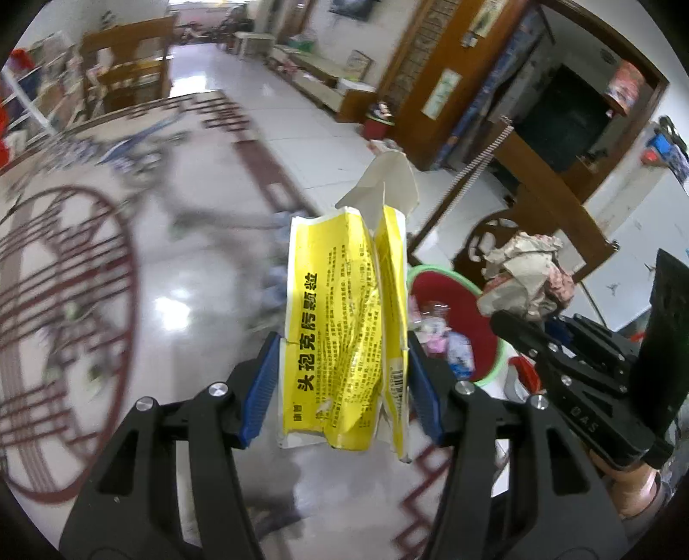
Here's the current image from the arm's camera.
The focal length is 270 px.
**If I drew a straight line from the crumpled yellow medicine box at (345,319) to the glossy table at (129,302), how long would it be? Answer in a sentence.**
A straight line from the crumpled yellow medicine box at (345,319) to the glossy table at (129,302) would be 225 millimeters long.

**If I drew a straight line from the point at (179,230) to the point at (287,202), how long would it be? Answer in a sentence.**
A straight line from the point at (179,230) to the point at (287,202) would be 146 millimeters long.

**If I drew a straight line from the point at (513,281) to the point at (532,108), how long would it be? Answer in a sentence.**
A straight line from the point at (513,281) to the point at (532,108) would be 4124 millimeters long.

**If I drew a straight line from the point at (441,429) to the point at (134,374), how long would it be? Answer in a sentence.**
A straight line from the point at (441,429) to the point at (134,374) would be 238 millimeters long.

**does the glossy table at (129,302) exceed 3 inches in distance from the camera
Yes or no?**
yes

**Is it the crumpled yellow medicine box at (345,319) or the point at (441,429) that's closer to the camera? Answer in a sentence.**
Of the crumpled yellow medicine box at (345,319) and the point at (441,429), the lower depth value goes to the point at (441,429).

